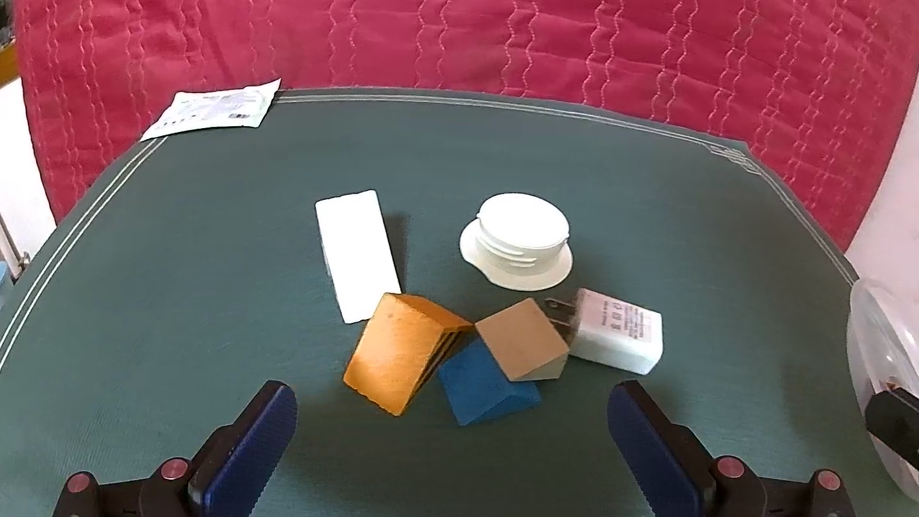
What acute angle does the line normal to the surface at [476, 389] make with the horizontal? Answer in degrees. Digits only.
41
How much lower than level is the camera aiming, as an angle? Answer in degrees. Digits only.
42
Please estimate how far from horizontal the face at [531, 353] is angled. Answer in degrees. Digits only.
11
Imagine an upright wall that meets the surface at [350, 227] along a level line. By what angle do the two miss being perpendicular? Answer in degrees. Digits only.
46
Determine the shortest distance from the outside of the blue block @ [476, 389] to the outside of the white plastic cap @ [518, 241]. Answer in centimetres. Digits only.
6
